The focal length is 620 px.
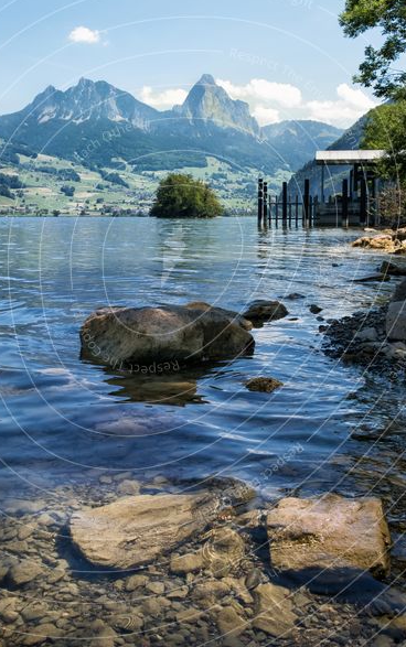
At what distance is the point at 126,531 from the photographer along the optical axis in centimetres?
607

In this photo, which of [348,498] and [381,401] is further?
[381,401]

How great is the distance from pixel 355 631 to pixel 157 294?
69.2ft

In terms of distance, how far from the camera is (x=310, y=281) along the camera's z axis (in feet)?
99.4

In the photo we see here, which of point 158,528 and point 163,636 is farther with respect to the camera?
point 158,528

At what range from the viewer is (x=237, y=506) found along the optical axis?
6799 millimetres

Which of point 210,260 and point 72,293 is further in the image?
point 210,260

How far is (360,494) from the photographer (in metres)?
7.09

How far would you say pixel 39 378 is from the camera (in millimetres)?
12186

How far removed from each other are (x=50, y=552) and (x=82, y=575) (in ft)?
1.63

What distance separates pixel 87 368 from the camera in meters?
13.0

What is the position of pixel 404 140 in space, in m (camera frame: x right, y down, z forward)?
(13.59, -12.39, 41.86)

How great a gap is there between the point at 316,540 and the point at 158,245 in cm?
5598

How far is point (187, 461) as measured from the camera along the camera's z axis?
823 cm

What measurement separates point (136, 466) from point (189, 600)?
297 cm

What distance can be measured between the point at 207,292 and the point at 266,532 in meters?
20.5

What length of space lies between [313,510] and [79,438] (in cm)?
396

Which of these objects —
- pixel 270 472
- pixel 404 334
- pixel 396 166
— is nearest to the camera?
pixel 270 472

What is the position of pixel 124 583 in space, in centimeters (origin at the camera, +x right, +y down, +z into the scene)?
(-68, 221, 539)

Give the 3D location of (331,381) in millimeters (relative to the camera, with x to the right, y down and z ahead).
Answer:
(2454, 1110, 12085)

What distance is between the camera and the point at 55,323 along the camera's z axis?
724 inches

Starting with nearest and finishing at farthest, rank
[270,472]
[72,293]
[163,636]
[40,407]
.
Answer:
[163,636]
[270,472]
[40,407]
[72,293]

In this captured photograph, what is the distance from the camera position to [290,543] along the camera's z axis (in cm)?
574
